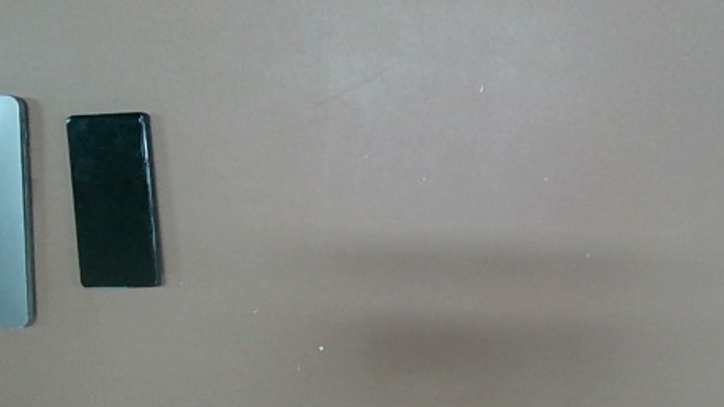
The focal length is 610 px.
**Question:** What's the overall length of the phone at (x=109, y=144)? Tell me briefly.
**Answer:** 156 mm or so.

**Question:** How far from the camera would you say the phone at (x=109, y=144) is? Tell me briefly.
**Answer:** The depth is 542 mm.

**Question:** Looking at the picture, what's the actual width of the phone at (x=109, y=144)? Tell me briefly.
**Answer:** Approximately 75 mm.

